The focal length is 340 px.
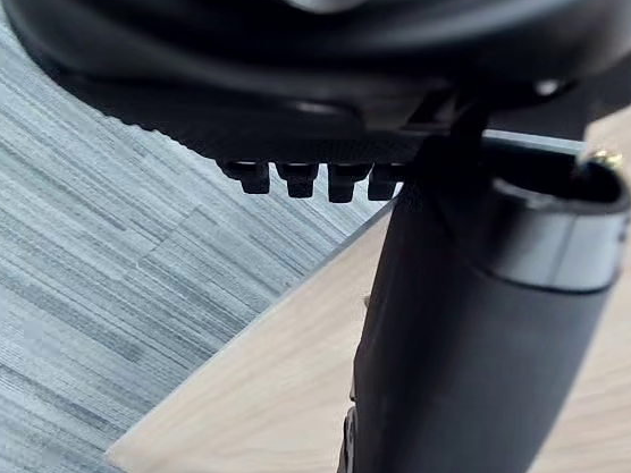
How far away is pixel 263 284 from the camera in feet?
2.993

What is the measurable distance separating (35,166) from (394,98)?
3.084 ft

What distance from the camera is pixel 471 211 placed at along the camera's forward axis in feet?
0.134

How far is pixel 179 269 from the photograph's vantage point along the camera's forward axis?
2.656 feet

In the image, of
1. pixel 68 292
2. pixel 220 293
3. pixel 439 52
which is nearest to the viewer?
pixel 439 52

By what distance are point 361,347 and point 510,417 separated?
3.3 cm

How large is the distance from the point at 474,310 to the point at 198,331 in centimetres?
80.2

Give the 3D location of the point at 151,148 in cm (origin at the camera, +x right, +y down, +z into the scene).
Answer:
(-43.7, -23.6, 93.3)

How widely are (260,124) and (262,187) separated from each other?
0.111m

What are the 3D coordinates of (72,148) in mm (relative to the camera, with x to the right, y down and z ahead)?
(-560, -203, 811)

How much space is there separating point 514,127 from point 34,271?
83.6cm

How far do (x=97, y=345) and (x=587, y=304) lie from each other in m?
0.789

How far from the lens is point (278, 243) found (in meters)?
1.018

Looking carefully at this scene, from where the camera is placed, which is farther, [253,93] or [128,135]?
[128,135]

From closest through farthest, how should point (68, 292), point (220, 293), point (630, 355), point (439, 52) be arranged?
1. point (439, 52)
2. point (630, 355)
3. point (68, 292)
4. point (220, 293)

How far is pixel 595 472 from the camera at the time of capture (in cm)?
13.3

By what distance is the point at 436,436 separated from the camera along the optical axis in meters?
0.047

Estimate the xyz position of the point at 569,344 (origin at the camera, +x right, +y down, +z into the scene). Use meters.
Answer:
(0.031, 0.013, 0.040)

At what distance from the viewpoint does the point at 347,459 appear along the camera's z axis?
2.95 inches

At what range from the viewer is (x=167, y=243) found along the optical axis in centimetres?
82.4

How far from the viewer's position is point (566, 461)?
136mm

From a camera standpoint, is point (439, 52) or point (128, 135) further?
point (128, 135)

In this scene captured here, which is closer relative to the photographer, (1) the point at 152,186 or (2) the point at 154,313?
(2) the point at 154,313
